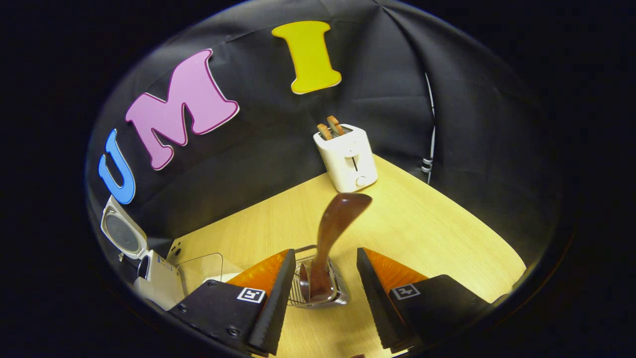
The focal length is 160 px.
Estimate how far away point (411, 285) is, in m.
0.06
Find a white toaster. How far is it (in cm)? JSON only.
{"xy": [348, 156], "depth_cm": 34.0}
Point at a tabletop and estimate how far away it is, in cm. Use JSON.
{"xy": [447, 238], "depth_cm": 19.9}
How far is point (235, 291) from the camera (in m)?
0.06
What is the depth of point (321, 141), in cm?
38.3
